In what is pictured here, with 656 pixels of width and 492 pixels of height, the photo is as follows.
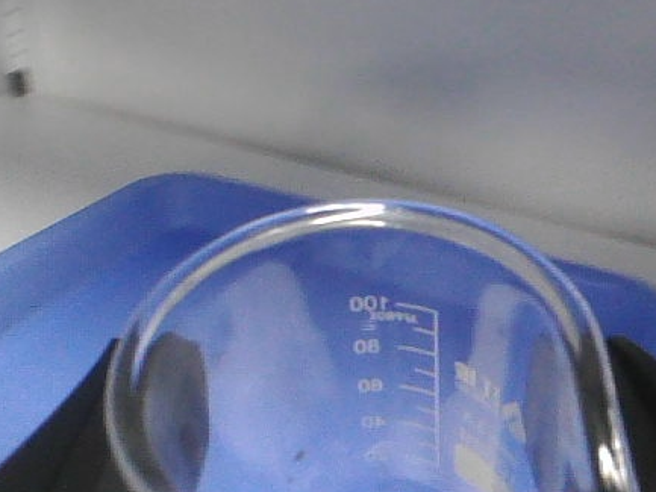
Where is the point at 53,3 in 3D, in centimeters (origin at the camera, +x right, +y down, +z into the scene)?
(-23.8, -21.1, 65.7)

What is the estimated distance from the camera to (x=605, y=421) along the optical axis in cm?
9.2

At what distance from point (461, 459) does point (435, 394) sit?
12 mm

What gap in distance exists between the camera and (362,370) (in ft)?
0.439

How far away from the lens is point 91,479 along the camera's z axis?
0.272 ft

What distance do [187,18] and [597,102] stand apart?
12.80 inches

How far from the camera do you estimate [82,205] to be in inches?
20.27

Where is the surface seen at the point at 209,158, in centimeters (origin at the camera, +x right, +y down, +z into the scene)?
(-9.2, -6.9, 59.1)

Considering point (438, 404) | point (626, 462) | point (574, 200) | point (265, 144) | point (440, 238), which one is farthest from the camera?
point (265, 144)

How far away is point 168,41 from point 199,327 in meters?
0.546

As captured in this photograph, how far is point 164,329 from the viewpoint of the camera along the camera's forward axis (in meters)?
0.105

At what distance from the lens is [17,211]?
1.664 ft

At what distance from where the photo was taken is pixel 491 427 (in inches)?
4.81

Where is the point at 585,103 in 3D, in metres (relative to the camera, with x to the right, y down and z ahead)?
(0.165, -0.091, 0.469)

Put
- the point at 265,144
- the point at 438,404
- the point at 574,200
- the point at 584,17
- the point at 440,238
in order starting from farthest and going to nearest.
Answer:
the point at 265,144, the point at 574,200, the point at 584,17, the point at 438,404, the point at 440,238

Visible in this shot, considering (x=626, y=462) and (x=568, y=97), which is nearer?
(x=626, y=462)

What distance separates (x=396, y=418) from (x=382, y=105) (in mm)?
429

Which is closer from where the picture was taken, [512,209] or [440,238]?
[440,238]

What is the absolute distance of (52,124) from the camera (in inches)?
25.59

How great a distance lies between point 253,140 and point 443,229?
51.6 cm

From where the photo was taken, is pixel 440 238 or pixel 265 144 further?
pixel 265 144

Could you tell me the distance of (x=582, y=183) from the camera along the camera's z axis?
19.37 inches

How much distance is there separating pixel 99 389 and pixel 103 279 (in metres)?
0.351
